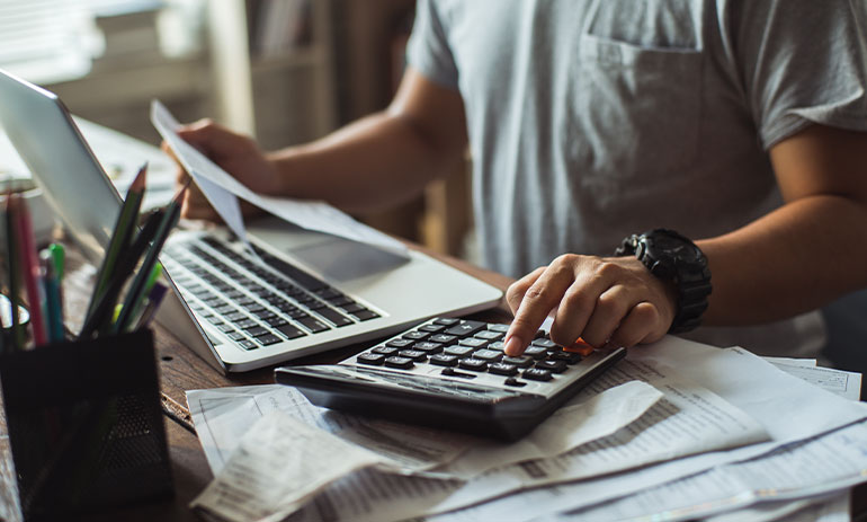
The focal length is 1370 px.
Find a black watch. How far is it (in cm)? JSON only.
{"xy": [675, 271], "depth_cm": 86.3}
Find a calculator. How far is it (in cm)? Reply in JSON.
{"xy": [454, 379], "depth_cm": 75.1}
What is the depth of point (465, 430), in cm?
71.7
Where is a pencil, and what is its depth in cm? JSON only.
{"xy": [121, 235], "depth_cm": 68.3}
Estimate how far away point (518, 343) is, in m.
0.776
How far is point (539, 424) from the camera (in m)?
0.728
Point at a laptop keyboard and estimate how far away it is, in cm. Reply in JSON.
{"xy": [256, 293], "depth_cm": 93.2}
